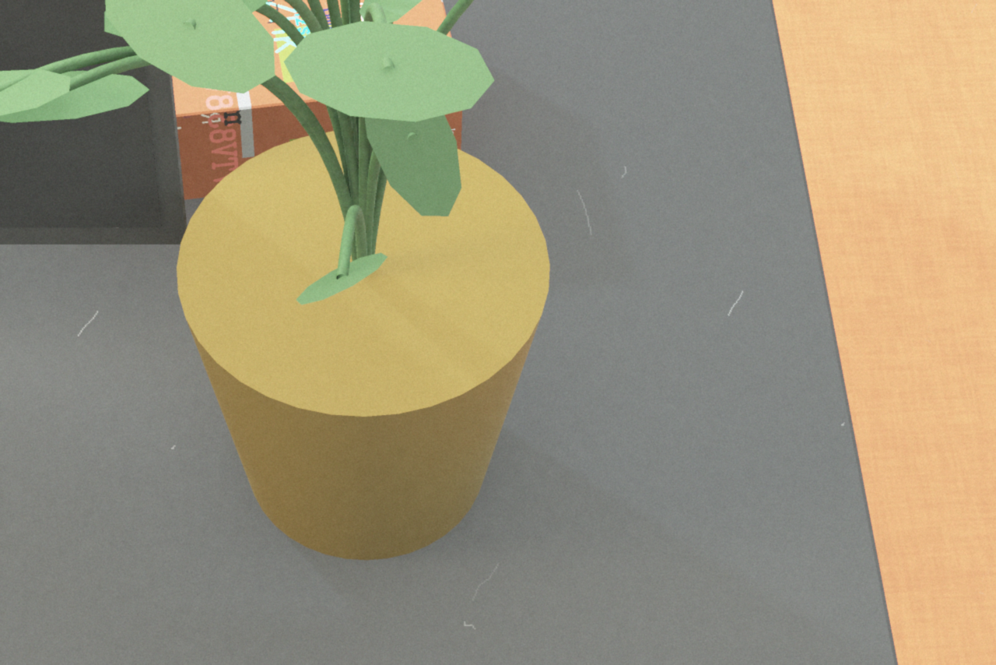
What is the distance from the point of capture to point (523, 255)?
38.16 inches

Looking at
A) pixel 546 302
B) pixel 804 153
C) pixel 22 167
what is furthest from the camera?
pixel 804 153

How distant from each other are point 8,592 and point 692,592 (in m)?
0.277

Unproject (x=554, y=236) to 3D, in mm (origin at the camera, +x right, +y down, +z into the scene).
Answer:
(26, -44, 1144)

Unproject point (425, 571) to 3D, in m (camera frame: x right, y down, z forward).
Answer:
(-0.030, 0.098, 1.030)

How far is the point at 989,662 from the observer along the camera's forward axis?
5.716 feet

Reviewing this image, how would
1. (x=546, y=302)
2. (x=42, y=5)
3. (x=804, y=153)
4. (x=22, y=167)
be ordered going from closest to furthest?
(x=42, y=5)
(x=22, y=167)
(x=546, y=302)
(x=804, y=153)

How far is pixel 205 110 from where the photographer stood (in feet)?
3.635

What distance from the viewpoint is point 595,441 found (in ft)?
3.522

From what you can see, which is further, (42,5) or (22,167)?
(22,167)

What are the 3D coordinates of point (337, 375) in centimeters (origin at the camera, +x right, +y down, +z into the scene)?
(-5.9, 1.6, 93.0)

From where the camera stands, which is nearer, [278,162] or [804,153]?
[278,162]

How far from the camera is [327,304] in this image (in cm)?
95.1

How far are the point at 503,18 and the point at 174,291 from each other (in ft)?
0.749

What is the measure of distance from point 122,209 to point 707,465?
269 millimetres

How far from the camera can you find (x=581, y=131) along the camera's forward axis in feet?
3.886

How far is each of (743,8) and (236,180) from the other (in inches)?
13.76

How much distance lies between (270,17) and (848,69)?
1315 millimetres

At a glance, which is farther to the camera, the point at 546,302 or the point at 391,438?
the point at 546,302

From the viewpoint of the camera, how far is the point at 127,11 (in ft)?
2.484

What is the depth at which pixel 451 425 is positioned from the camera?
94.6cm

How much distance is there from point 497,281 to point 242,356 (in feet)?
0.335

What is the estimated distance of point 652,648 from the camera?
101.1 centimetres
